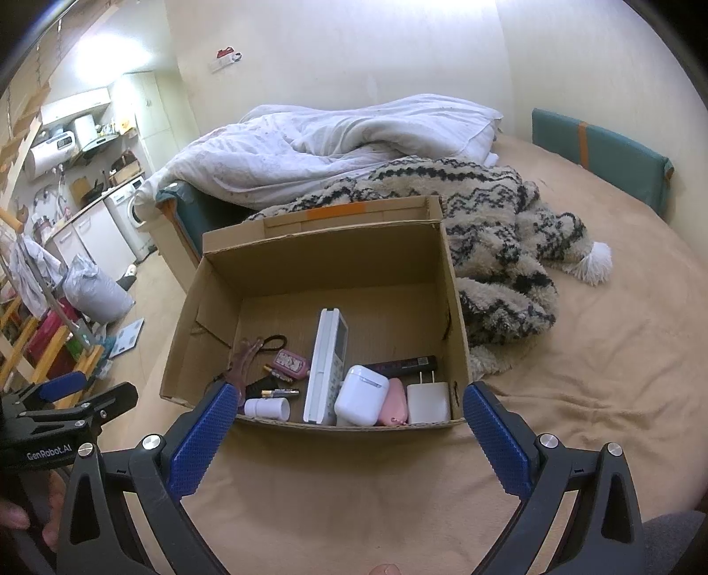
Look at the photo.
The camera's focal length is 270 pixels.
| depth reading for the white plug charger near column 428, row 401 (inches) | 9.4 |
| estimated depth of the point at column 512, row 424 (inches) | 2.8 |
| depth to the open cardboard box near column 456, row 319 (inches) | 8.0 |
